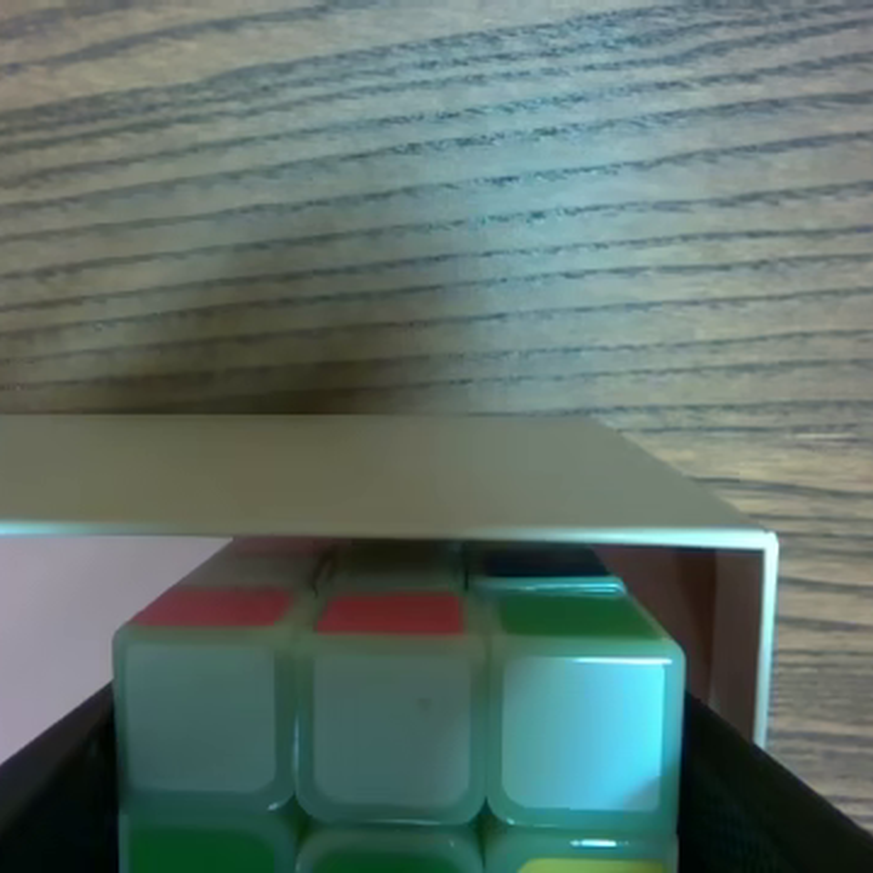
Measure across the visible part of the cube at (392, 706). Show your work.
Actual span ≈ 1.7 cm
Edge pixels: (301, 705), (480, 708)
Apparent span = √((480 − 301)² + (708 − 705)²) = 179 px
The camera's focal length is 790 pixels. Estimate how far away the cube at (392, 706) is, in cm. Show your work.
Distance from the camera = focal length × actual span / apparent span = 790 × 1.7 / 179 = 7.5 cm
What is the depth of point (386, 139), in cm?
17.2
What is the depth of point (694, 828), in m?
0.074
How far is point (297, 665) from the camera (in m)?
0.076
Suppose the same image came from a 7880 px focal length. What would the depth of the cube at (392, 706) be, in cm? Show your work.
Distance from the camera = focal length × actual span / apparent span = 7880 × 1.7 / 179 = 74.8 cm
